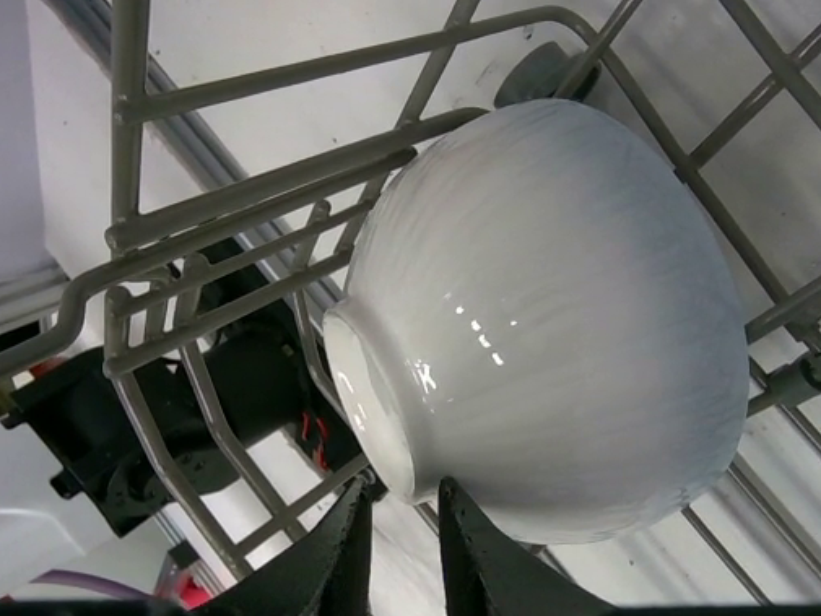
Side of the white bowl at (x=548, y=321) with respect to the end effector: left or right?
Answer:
right
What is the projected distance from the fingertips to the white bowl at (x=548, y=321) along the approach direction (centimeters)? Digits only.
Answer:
0.8
